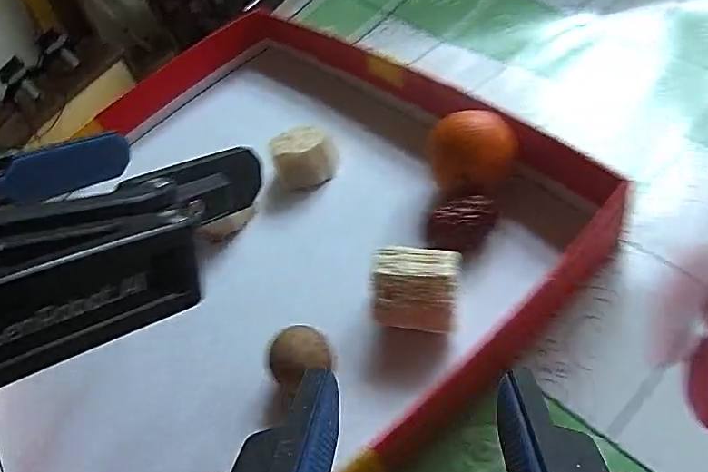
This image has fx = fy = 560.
Question: Going from the bottom of the image toward the top, which do you get to later: the orange near <472, 146> or the beige crumbly fruit chunk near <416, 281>?
Options: the beige crumbly fruit chunk | the orange
Answer: the orange

Question: If you swept your eyes up from the bottom edge of the picture, which of the beige crumbly fruit chunk or the orange near <472, 146> would you come to first?
Options: the orange | the beige crumbly fruit chunk
Answer: the beige crumbly fruit chunk

